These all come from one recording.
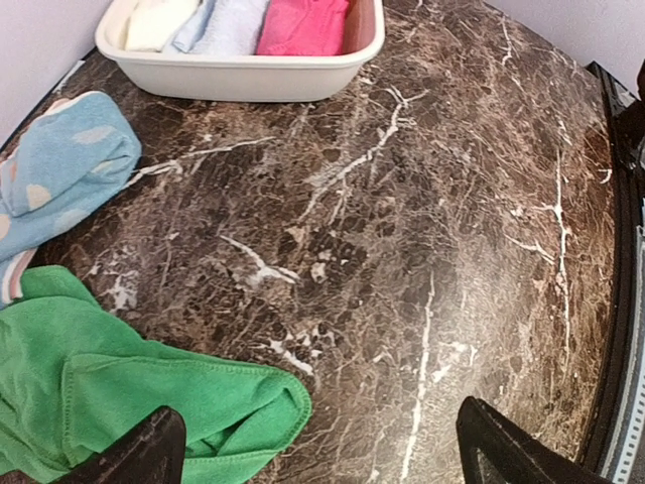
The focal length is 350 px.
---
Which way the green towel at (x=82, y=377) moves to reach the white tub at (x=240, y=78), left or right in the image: right.
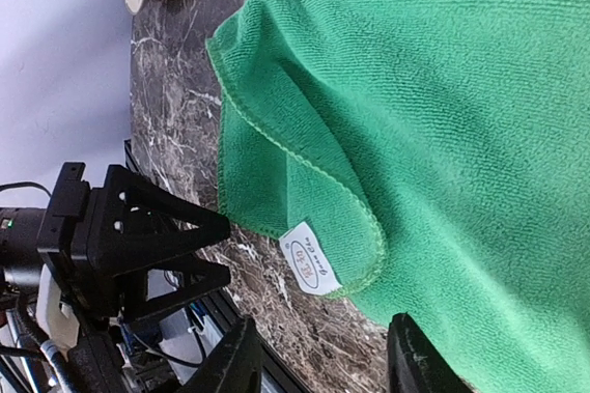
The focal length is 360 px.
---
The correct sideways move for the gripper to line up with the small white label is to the left.
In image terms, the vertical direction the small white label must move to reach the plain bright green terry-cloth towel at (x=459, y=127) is up.
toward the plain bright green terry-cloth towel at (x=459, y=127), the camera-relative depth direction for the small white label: closer
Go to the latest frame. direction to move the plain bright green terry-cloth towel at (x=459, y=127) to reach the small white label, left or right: left
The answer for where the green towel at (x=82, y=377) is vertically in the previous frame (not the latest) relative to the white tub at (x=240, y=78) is down.
